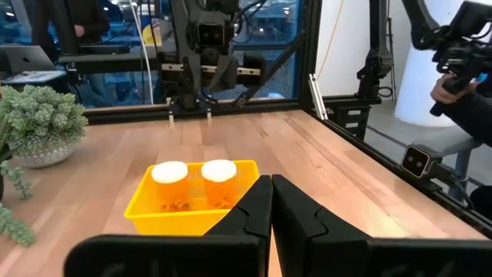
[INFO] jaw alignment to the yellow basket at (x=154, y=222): left: 10.8 cm and down: 11.3 cm
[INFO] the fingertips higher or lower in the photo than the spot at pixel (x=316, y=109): lower
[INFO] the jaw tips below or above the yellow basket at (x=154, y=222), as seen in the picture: above
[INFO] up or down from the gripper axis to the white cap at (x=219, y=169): down
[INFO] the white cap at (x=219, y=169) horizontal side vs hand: left
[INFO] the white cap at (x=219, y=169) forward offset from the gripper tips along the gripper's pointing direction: 18.9 cm
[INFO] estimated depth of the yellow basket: 25.9 cm
